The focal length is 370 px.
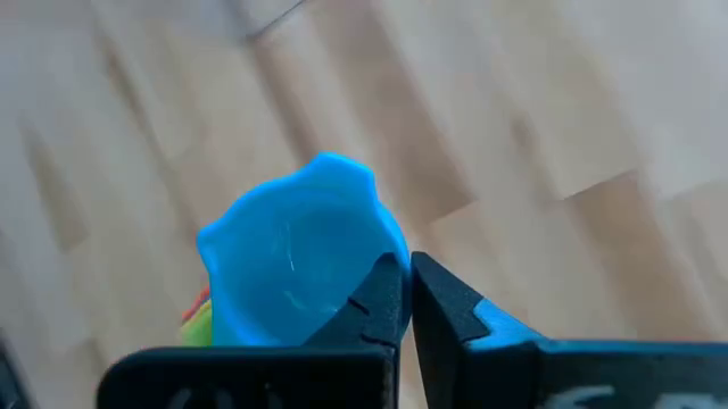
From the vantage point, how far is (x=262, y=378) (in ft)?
0.113

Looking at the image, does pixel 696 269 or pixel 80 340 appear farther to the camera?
pixel 80 340

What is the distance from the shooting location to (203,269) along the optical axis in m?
0.262

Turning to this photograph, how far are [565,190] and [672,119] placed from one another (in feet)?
0.202

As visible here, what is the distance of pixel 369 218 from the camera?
109mm

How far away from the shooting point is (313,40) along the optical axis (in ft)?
0.749

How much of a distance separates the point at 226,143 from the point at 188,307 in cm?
12.3

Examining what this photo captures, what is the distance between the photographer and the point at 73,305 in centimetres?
29.4

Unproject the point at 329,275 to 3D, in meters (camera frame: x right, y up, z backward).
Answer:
(-0.013, -0.022, -0.117)

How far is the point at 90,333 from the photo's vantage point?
292 millimetres

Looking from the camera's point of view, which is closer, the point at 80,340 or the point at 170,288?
the point at 170,288

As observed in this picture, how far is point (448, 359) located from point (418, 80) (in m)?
0.181

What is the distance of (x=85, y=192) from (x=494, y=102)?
0.302 metres

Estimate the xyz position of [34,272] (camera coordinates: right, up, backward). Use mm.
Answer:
(-278, -55, -300)

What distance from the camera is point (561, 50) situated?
0.197 meters

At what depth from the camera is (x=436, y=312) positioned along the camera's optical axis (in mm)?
73

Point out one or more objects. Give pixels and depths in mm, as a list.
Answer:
- bowl (295, 267): 118 mm
